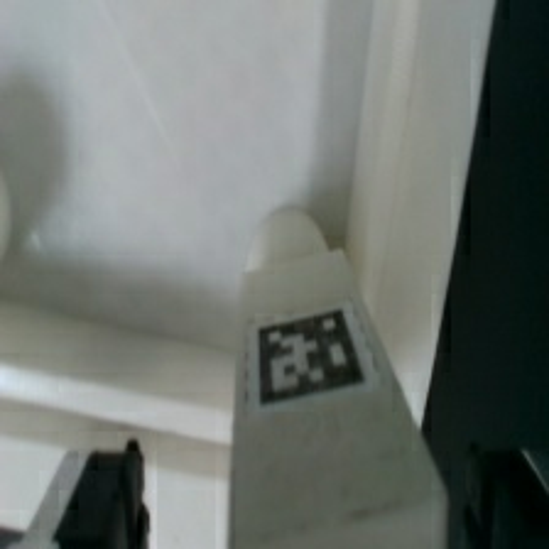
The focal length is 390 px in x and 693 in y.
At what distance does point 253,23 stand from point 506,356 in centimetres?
12.6

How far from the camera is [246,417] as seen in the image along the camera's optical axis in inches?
2.94

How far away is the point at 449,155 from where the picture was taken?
0.114m

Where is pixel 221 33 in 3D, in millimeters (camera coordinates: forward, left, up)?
(128, 19, 44)

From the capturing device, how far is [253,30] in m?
0.128

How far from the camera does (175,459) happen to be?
0.131m

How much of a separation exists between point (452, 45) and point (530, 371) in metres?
0.099

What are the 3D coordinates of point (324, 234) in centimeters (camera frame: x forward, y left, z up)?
(14.3, -1.7, 0.8)

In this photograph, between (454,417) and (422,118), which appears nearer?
(422,118)

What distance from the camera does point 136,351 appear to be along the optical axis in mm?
138

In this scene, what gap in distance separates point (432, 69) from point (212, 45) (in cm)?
6.9

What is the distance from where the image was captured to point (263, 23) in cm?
12.8

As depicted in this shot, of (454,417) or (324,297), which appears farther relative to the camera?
(454,417)

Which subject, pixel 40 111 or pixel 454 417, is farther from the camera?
pixel 454 417

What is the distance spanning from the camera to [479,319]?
6.15 inches

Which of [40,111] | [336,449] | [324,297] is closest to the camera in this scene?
[336,449]

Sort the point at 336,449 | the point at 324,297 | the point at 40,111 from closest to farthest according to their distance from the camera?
the point at 336,449, the point at 324,297, the point at 40,111

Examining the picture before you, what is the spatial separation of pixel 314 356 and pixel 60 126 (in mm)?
100

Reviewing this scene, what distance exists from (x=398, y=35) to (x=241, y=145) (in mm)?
55

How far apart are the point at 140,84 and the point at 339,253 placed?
0.239 ft

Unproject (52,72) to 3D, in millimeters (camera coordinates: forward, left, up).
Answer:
(127, 74, 36)

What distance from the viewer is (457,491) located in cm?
17.1

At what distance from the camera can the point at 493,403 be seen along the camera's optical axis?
164 mm
